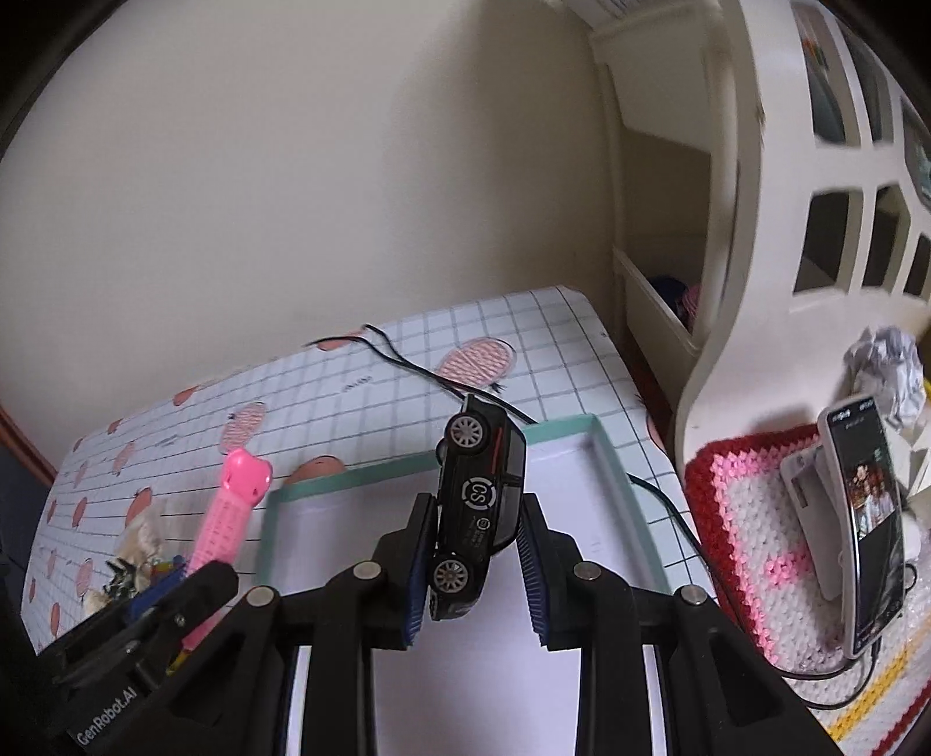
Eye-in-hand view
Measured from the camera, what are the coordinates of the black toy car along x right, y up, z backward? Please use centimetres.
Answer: 0.2, -3.0, -10.2
